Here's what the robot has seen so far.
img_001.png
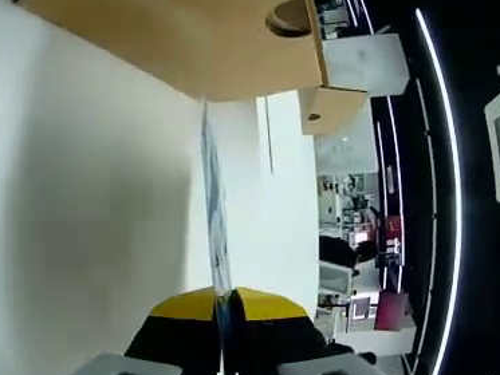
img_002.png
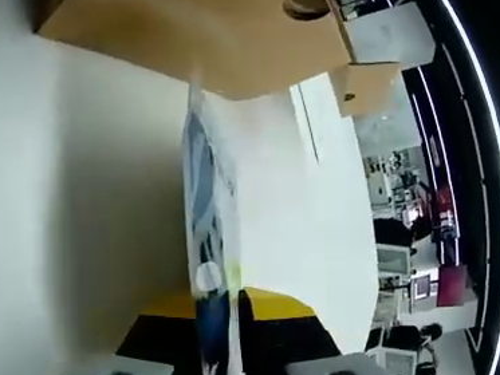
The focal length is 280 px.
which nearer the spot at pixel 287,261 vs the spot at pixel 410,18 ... the spot at pixel 287,261
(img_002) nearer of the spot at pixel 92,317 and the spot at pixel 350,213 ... the spot at pixel 92,317
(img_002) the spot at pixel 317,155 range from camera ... 38.1 centimeters
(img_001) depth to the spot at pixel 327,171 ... 103.8 centimeters
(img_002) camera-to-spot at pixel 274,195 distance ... 24.0 centimeters
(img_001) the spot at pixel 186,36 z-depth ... 10.9 centimeters
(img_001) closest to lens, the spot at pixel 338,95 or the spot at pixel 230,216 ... the spot at pixel 338,95
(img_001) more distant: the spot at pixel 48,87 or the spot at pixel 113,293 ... the spot at pixel 113,293
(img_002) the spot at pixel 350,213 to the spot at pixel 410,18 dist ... 526.4 centimeters
